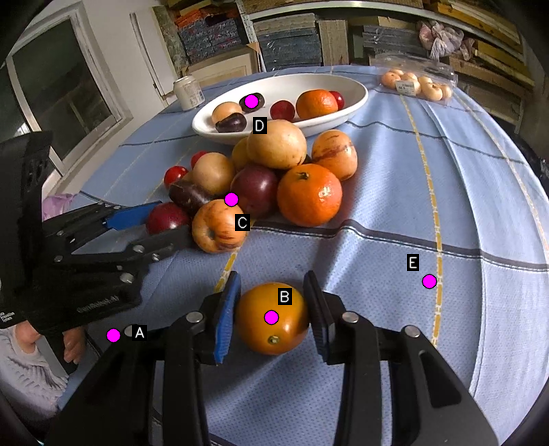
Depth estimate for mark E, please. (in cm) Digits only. 10
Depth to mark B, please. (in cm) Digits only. 9
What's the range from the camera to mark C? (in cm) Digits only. 16
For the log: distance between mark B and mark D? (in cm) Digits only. 31
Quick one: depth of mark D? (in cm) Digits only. 28
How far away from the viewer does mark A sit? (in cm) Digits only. 13
